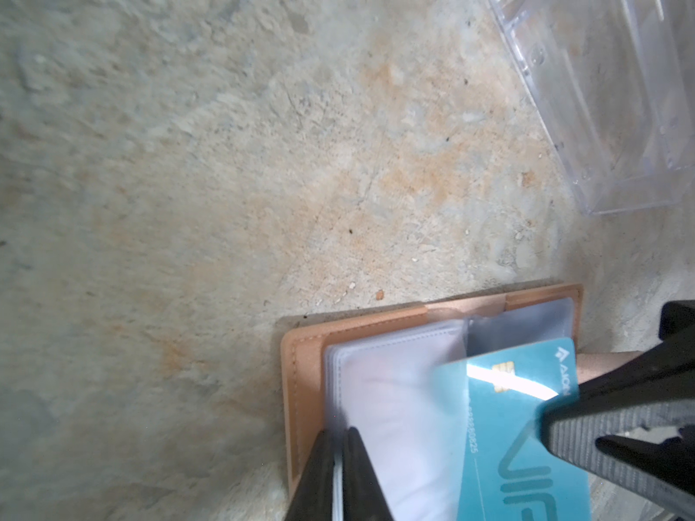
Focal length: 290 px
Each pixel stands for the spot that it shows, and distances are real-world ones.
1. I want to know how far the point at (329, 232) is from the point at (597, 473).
14.6 cm or so.
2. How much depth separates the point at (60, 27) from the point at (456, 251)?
Approximately 5.8 cm.
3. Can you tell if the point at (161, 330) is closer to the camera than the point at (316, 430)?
yes
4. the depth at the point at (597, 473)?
12.1 cm from the camera.
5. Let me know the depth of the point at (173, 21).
The depth is 7.3 cm.
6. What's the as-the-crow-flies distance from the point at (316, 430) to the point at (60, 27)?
They're about 12.0 cm apart.
